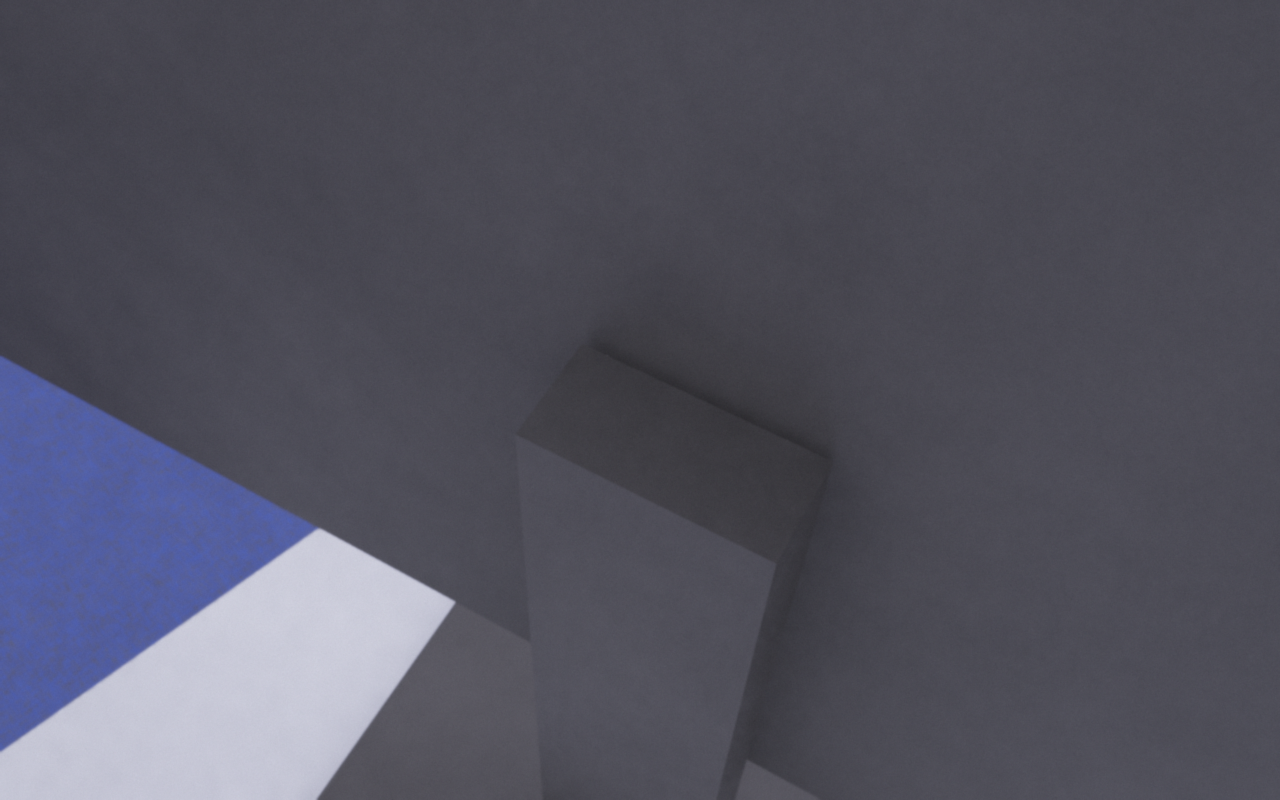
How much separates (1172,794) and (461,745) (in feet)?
0.925

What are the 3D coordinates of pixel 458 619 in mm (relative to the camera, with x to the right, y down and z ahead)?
(-71, 86, 524)

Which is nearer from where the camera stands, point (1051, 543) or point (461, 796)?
point (1051, 543)

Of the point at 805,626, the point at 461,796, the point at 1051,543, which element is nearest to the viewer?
the point at 1051,543

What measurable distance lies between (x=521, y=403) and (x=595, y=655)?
64 millimetres

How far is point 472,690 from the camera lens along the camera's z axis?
507 millimetres

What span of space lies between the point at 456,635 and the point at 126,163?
0.856ft

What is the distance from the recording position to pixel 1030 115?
0.570 feet

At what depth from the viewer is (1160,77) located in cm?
16.0

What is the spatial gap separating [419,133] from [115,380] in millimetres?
221

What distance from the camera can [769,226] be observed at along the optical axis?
21.5cm

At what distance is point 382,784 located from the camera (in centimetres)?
48.6

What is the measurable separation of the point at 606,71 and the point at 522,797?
0.342 metres

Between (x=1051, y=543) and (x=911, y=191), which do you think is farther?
(x=1051, y=543)

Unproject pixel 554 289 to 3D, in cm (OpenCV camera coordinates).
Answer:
(-1.7, -2.1, 25.9)

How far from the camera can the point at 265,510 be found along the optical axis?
1447 mm

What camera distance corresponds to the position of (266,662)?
521mm

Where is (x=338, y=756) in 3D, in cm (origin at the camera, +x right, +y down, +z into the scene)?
(-11.3, 13.4, 50.1)

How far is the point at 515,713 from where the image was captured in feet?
1.650

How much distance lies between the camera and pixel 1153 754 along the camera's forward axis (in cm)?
27.4

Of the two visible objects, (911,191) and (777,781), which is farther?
(777,781)

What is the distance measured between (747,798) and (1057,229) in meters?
0.347

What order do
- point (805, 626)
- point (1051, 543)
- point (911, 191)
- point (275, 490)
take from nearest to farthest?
point (911, 191)
point (1051, 543)
point (805, 626)
point (275, 490)
